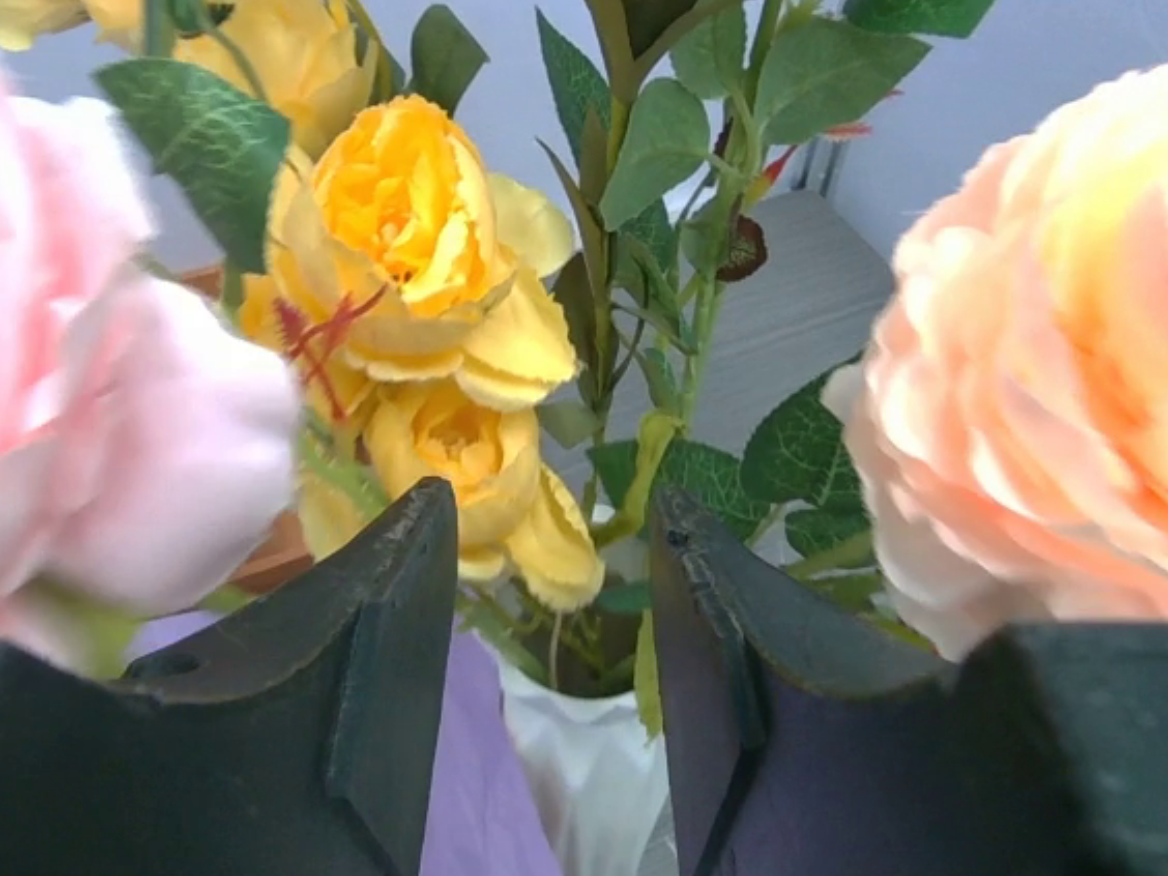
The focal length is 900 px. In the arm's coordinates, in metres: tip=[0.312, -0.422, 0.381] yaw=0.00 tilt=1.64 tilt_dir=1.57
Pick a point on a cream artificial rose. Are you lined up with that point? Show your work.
Cream artificial rose: pixel (1140, 402)
Going straight down, the gripper lands at: (519, 851)
Gap right in the image ≈ 0.054 m
Gap up in the image ≈ -0.033 m (measured in the arm's xy plane; from this camera angle, the point appears above the landing spot)
Image right, in the arm's axes = (cos(yaw), sin(yaw)) = (cos(0.00), sin(0.00)) = (1.000, 0.000)
Image up, in the arm's axes = (-sin(yaw), cos(yaw)) = (0.000, 1.000)
Move = gap right × image right + gap up × image up = 0.054 × (1.000, 0.000) + (-0.033) × (0.000, 1.000) = (0.054, -0.033) m
New position = tip + move = (0.312, -0.422) + (0.054, -0.033) = (0.366, -0.455) m
Distance to move = √(0.054² + (-0.033)²) = 0.063 m
Lined up (within 0.02 m)? 0.063 ≥ 0.02, so no
